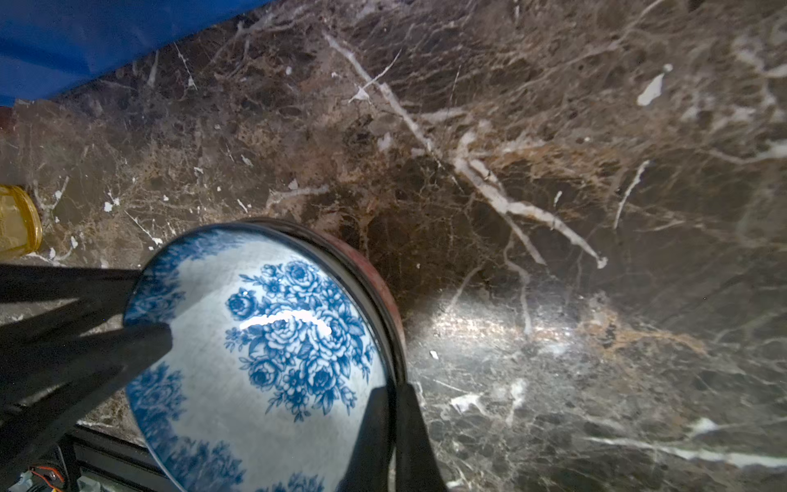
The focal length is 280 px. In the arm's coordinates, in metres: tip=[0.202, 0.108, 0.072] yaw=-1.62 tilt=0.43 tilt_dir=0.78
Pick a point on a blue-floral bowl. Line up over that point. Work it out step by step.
Blue-floral bowl: pixel (250, 404)
Going straight down, the gripper lands at: (427, 319)
Error right in the picture ≈ -0.081 m
Error up in the picture ≈ -0.034 m
Picture right, in the arm's axes = (cos(yaw), sin(yaw)) = (cos(-1.62), sin(-1.62)) = (-0.049, -0.999)
Picture up, in the arm's axes = (-sin(yaw), cos(yaw)) = (0.999, -0.049)
Move = error right · picture right + error up · picture up = -0.081 · (-0.049, -0.999) + (-0.034) · (0.999, -0.049) = (-0.030, 0.083) m
New position = tip + move = (0.202, 0.108) + (-0.030, 0.083) = (0.172, 0.191) m
Length of the move = √((-0.030)² + 0.083²) = 0.088 m
Lined up before moving (within 0.02 m)? 0.088 ≥ 0.02, so no
